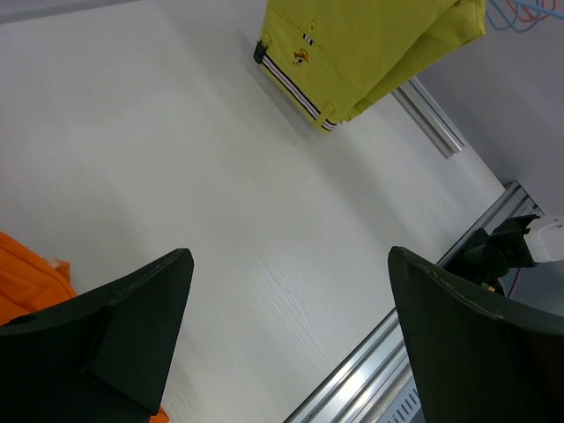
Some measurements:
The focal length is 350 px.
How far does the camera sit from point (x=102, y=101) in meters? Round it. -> 0.53m.
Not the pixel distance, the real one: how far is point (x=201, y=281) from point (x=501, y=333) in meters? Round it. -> 0.46m.
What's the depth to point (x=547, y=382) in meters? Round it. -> 0.06m.
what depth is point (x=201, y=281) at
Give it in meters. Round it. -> 0.49m.
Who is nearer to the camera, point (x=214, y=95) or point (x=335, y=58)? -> Point (x=335, y=58).
